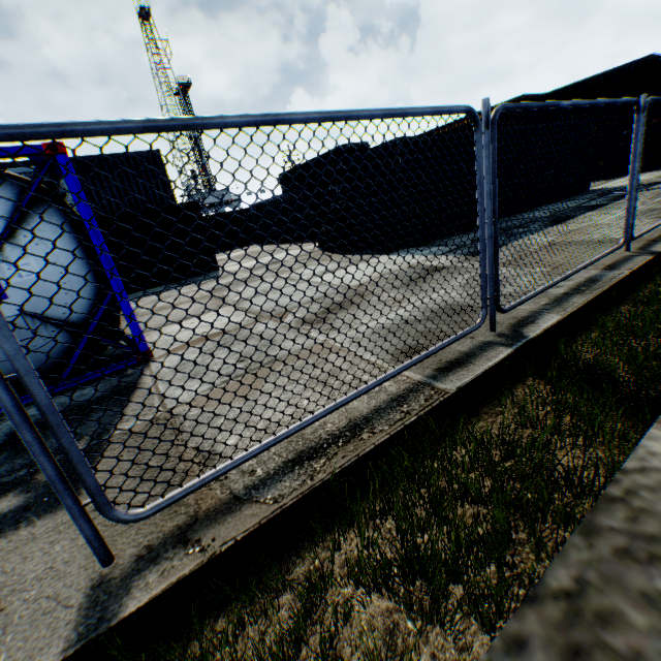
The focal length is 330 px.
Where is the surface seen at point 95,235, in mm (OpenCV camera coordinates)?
(-3199, -1287, 4500)

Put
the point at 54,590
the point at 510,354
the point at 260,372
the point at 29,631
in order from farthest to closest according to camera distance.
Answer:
1. the point at 260,372
2. the point at 510,354
3. the point at 54,590
4. the point at 29,631

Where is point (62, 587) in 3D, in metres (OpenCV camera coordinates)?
(-1.45, 1.39, 1.79)

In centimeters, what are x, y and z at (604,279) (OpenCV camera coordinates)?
(370, -69, 446)

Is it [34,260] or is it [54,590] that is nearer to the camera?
[54,590]

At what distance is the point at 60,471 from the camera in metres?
1.66

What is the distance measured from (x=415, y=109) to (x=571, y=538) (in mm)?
2714

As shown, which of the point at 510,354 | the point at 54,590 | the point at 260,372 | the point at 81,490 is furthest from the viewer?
the point at 260,372

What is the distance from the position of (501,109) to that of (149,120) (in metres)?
2.98

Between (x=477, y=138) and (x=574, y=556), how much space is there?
10.2 feet

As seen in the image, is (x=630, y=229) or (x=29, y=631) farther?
(x=630, y=229)

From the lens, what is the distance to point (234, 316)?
652 centimetres

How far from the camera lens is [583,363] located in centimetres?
280

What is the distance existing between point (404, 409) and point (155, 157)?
19365 millimetres

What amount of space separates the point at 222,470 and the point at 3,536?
1.58 metres

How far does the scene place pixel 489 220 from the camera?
3.23 meters

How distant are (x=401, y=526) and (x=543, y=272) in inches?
200

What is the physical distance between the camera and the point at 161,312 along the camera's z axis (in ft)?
27.4

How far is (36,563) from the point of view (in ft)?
6.47

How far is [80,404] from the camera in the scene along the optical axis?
13.2 ft

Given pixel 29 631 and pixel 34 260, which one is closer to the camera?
pixel 29 631

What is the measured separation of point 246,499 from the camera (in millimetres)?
2113

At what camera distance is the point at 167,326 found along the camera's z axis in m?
6.81
